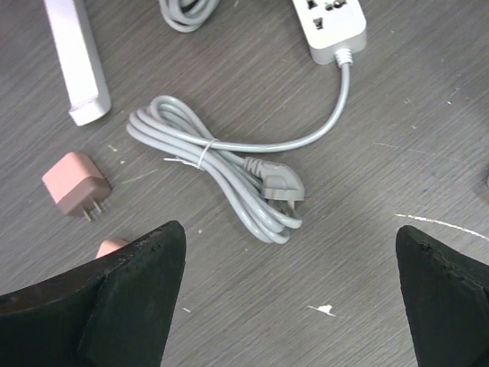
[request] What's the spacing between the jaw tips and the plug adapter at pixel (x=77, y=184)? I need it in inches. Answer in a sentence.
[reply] The Euclidean distance from the gripper fingertips to the plug adapter at pixel (x=77, y=184) is 10.5 in.
